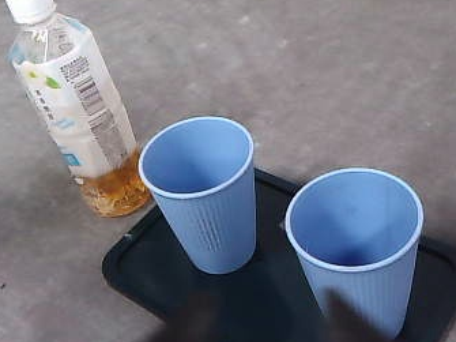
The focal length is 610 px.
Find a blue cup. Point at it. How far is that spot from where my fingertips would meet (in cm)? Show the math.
Where the fingertips would meet: at (268, 310), depth ≈ 12.3 cm
Blue cup: at (196, 164), depth ≈ 47.4 cm
Ahead = object depth - fingertip depth = 47.4 - 12.3 = 35.1 cm
Right of the fingertips ≈ -5.3 cm
Down from the fingertips ≈ -2.9 cm
Total distance = √(ahead² + right² + down²) = √(35.1² + (-5.3)² + (-2.9)²) = 35.6 cm
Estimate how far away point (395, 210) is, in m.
0.40
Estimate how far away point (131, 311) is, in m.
0.48
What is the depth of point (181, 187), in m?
0.47
